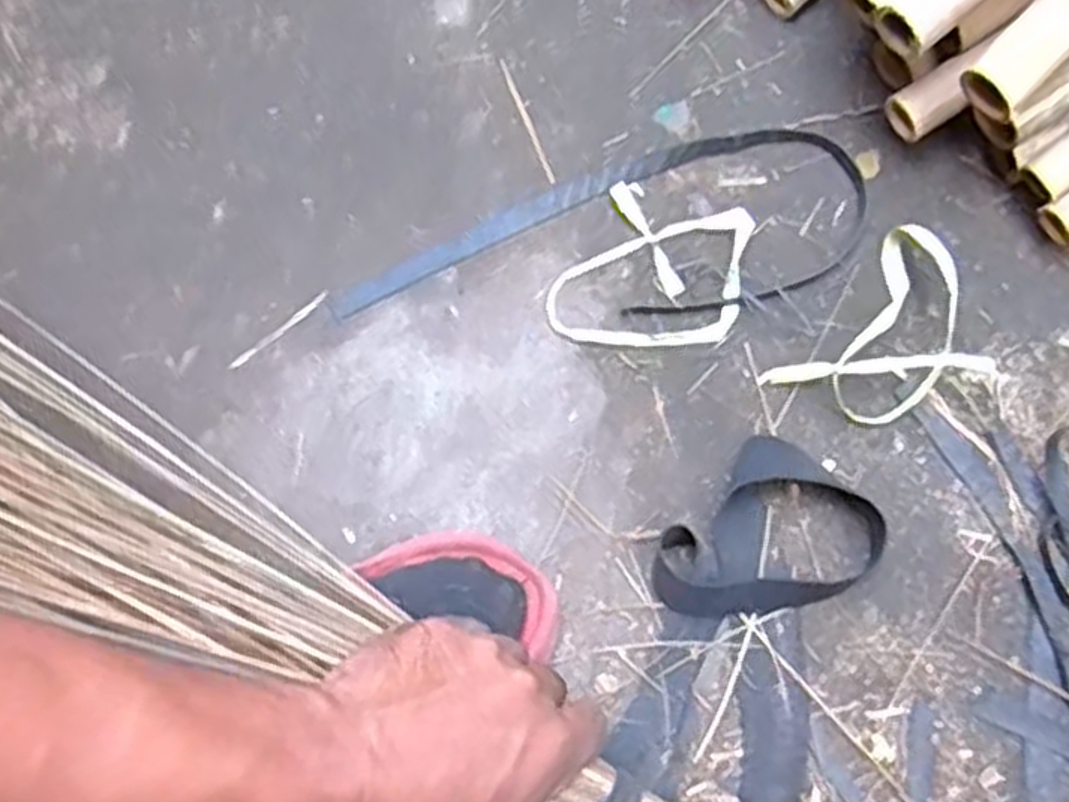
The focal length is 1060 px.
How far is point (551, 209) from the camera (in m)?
0.609
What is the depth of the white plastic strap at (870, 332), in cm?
58.0
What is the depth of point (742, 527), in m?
0.547
